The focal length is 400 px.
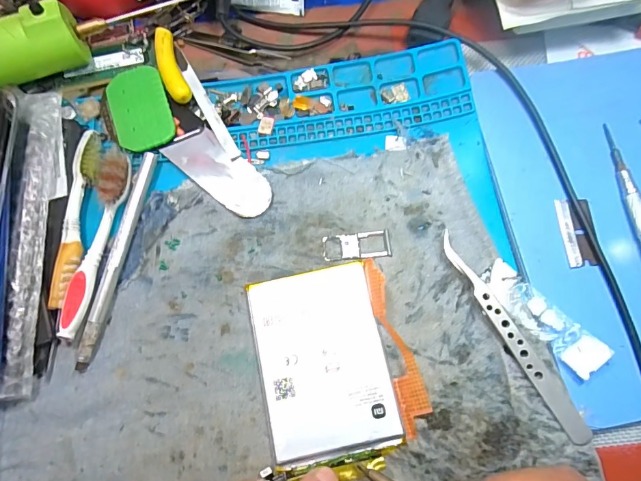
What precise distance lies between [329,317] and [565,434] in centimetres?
12.5

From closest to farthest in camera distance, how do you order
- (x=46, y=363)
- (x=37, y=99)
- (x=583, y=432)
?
(x=583, y=432) < (x=46, y=363) < (x=37, y=99)

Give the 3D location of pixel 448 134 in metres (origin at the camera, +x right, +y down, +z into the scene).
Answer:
(0.077, -0.064, 0.243)

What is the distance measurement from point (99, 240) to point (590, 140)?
0.965 ft

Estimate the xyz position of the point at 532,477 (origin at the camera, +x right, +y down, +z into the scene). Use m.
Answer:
(0.087, 0.097, 0.165)

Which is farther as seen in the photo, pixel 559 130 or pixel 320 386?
pixel 559 130

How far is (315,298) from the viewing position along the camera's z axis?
219 mm

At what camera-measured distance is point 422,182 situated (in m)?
0.239

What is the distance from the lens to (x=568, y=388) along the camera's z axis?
0.201 metres

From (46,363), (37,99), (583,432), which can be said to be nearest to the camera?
(583,432)

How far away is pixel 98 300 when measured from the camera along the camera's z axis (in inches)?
8.58

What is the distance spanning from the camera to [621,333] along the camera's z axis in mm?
211

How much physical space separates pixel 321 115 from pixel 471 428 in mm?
195

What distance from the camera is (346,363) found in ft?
0.679

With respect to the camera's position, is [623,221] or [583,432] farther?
[623,221]

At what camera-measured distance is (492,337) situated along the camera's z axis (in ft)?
0.688

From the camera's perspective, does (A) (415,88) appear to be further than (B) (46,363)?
Yes

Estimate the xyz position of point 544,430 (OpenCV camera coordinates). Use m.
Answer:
(0.109, 0.092, 0.195)

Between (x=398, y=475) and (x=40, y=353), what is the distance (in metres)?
0.193

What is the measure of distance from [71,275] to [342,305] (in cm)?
14.6

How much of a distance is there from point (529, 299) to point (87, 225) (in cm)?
25.3

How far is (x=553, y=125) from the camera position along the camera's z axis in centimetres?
24.5

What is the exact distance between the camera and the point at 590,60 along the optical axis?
26.2cm
